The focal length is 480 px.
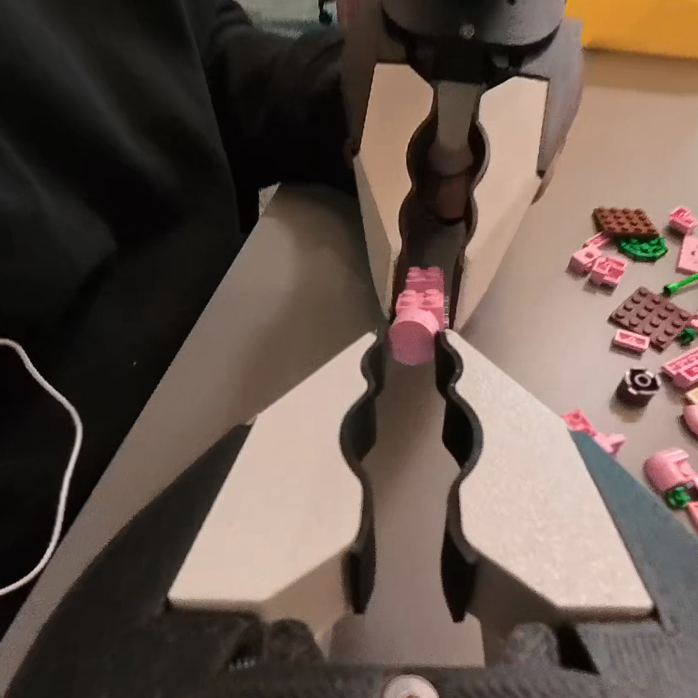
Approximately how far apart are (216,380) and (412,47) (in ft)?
0.55

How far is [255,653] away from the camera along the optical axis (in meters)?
0.06

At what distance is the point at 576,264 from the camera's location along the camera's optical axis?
0.26 meters

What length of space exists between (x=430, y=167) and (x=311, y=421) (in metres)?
0.19

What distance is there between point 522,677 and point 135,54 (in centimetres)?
30.2

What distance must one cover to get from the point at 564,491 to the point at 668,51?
1.768 feet

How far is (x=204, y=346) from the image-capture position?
254mm

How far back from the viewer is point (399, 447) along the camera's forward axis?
0.21m

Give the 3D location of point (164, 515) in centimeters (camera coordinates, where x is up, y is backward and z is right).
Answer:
(-2.7, -7.9, -2.9)

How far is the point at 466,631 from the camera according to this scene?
6.23 inches

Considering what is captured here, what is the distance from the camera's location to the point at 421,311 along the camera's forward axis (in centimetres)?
15.5

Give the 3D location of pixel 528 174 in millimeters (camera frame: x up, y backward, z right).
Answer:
(63, -172, 67)

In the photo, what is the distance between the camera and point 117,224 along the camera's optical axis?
0.25m

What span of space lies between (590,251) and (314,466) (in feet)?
0.80

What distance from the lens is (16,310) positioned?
20.6 cm

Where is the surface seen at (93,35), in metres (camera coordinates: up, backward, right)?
(0.141, -0.245, -0.113)

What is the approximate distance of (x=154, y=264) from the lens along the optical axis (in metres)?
0.27

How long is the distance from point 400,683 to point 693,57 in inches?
23.08
